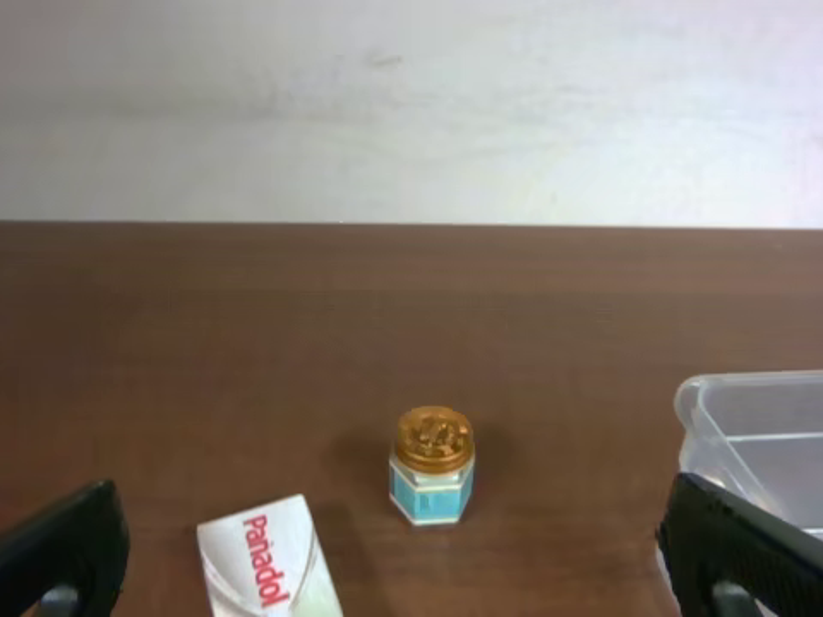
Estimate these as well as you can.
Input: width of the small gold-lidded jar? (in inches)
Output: 1.6 inches
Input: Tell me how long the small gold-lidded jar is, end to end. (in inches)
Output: 2.3 inches
